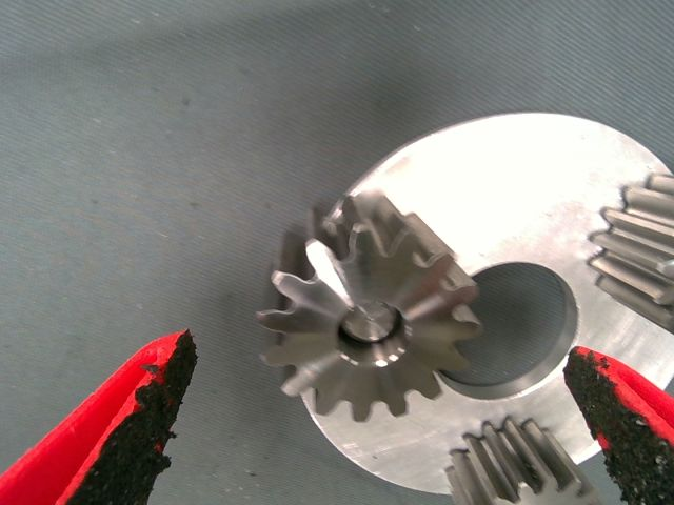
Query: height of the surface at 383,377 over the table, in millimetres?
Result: About 37 millimeters
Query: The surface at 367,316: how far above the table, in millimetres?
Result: About 33 millimeters
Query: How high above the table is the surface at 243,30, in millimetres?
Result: About 0 millimeters
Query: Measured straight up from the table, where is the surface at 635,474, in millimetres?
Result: About 71 millimeters
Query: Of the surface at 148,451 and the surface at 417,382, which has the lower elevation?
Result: The surface at 417,382
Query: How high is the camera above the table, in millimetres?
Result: About 123 millimeters
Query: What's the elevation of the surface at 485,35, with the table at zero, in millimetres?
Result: About 0 millimeters
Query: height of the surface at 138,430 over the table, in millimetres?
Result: About 62 millimeters
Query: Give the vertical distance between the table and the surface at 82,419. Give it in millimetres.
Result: About 63 millimeters
